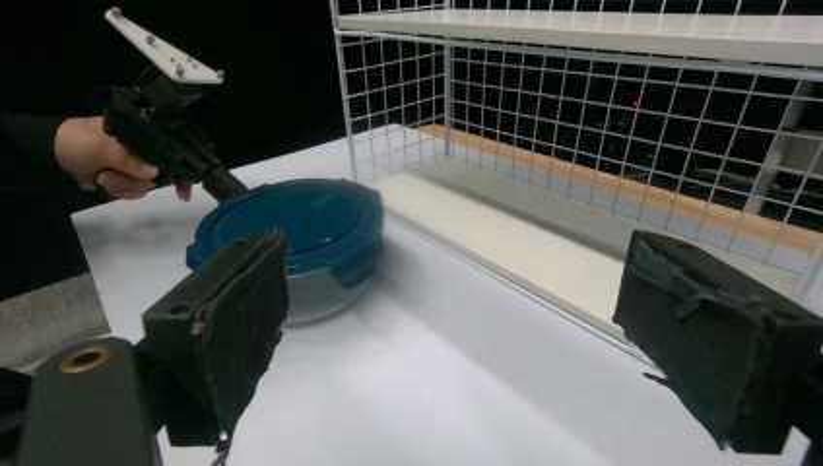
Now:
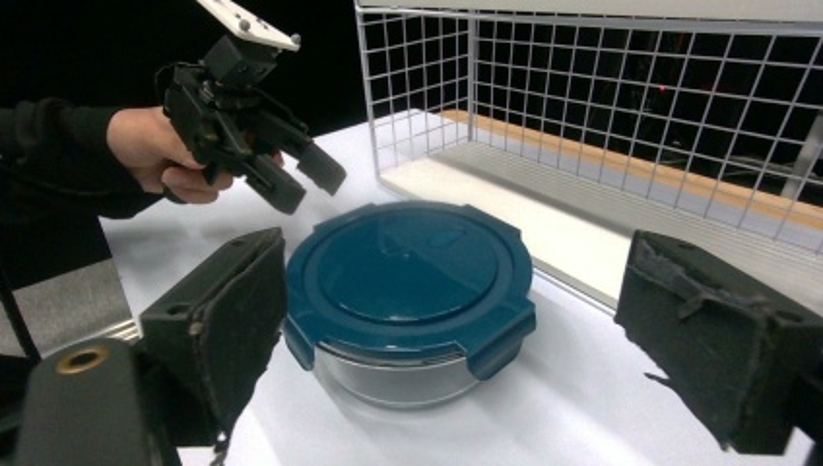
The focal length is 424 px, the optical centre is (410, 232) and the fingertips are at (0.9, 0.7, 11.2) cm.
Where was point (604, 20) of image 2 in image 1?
[569, 51]
